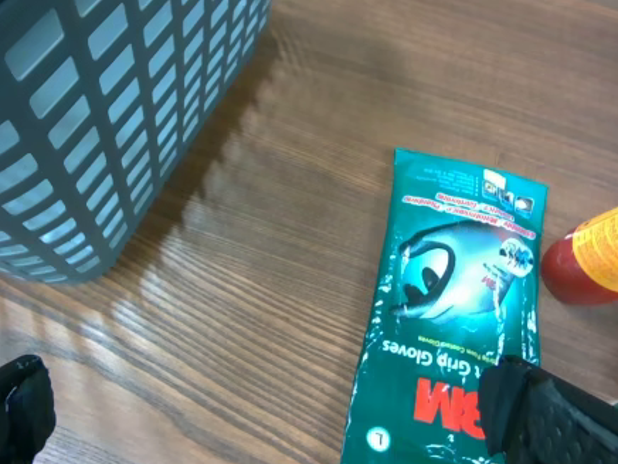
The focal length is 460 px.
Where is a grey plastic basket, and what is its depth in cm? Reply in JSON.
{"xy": [12, 122], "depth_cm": 16.8}
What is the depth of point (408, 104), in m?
0.47
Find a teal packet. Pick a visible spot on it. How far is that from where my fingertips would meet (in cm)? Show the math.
Where the fingertips would meet: at (268, 379), depth ≈ 9.5 cm
Teal packet: at (452, 314), depth ≈ 35.5 cm
Forward = object depth - fingertip depth = 35.5 - 9.5 = 26.0 cm
Right of the fingertips ≈ 14.0 cm
Down from the fingertips ≈ 4.2 cm
Total distance = √(forward² + right² + down²) = √(26.0² + 14.0² + 4.2²) = 29.8 cm
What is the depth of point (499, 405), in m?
0.09
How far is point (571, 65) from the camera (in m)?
0.51
